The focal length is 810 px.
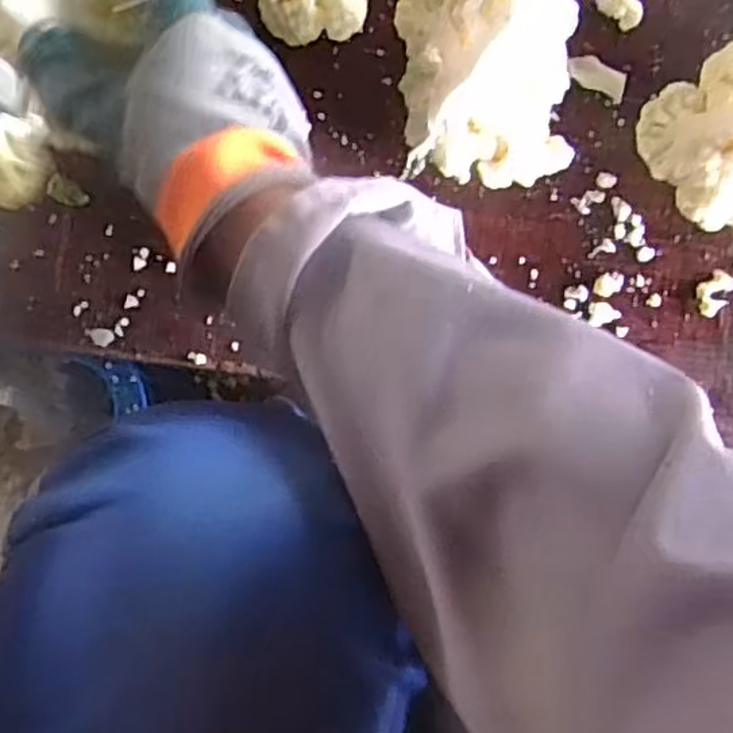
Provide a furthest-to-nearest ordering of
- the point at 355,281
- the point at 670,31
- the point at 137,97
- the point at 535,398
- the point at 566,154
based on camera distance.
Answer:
the point at 670,31
the point at 566,154
the point at 137,97
the point at 355,281
the point at 535,398

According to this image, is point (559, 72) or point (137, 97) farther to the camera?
point (559, 72)

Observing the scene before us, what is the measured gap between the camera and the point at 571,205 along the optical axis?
0.432m

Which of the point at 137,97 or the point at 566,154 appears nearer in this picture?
the point at 137,97

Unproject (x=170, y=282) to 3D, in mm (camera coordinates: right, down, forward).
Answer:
(-99, -42, 416)

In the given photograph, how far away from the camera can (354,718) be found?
0.283 m

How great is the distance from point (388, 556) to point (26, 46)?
264 millimetres

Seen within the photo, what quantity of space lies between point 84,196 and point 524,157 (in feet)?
0.728

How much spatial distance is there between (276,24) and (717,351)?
0.941 feet

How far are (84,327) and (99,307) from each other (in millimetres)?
12

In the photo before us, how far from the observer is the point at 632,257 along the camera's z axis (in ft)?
1.416

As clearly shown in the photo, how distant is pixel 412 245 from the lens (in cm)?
28.3

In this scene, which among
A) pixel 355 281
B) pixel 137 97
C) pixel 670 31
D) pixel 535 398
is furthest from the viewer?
pixel 670 31

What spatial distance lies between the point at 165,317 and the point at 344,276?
163 millimetres

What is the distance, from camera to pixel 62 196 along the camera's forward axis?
41.5 cm

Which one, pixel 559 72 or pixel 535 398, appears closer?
pixel 535 398

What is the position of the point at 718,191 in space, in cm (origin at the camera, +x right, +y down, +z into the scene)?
(17.2, -8.6, 38.8)

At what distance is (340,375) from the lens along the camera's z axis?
275 millimetres

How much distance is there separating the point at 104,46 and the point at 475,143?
17.3cm

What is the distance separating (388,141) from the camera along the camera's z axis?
427 mm

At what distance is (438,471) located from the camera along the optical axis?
24.4 centimetres

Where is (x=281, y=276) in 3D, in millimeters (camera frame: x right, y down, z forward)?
(-29, -31, 283)

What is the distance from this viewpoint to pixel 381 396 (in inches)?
10.46
